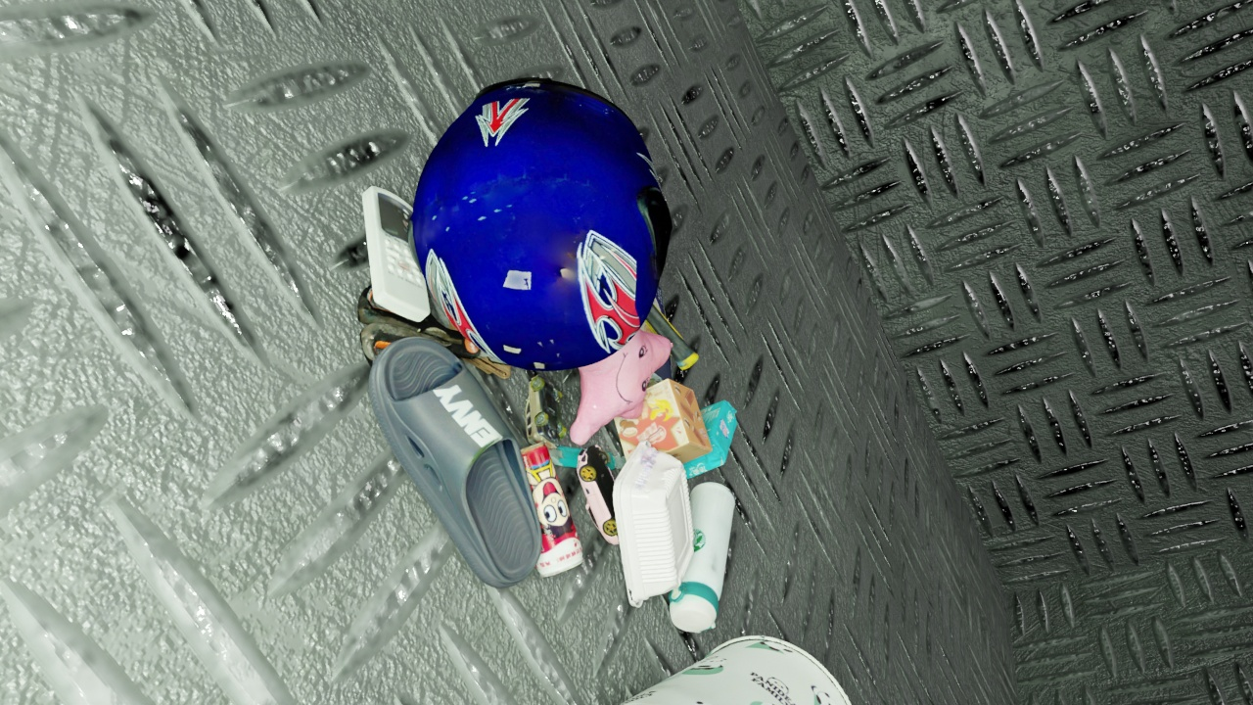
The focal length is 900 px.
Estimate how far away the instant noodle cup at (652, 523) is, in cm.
109.0
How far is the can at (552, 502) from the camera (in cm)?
94.2
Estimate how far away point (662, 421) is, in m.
1.153
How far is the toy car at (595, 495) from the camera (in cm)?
106.9
